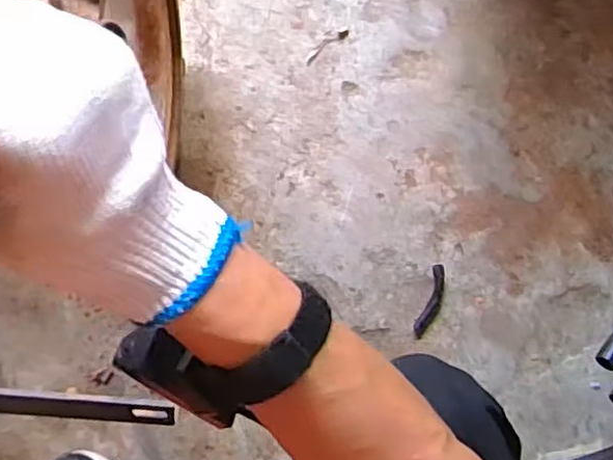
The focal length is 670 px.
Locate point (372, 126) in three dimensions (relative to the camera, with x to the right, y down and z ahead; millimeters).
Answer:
(91, -140, 924)

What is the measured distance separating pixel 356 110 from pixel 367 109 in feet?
0.057

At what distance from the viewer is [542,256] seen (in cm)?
94.4

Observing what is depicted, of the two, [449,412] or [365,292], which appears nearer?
[449,412]

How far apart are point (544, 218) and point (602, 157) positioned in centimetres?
13.0

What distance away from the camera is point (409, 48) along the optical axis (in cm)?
91.8

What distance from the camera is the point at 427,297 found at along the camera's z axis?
917 mm

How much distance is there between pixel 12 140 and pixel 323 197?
0.689m

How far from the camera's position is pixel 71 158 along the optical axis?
0.783 ft

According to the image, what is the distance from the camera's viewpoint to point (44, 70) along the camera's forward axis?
23.9 cm

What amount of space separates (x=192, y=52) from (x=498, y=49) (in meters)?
0.415

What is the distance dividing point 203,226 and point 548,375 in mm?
756

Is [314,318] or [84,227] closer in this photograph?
[84,227]

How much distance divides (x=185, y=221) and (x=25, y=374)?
0.679m

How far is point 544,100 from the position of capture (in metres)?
0.945

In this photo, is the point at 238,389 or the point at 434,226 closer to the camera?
the point at 238,389

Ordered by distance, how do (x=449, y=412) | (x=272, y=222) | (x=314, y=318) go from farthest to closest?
(x=272, y=222) > (x=449, y=412) > (x=314, y=318)

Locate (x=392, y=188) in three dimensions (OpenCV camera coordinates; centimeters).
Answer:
(11.7, -5.5, 91.3)

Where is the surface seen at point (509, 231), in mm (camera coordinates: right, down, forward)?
(288, 2, 938)

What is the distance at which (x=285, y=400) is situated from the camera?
1.126 feet

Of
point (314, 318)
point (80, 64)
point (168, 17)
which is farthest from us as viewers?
point (168, 17)

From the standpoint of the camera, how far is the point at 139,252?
0.284 m

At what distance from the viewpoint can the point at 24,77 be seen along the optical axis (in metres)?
0.234
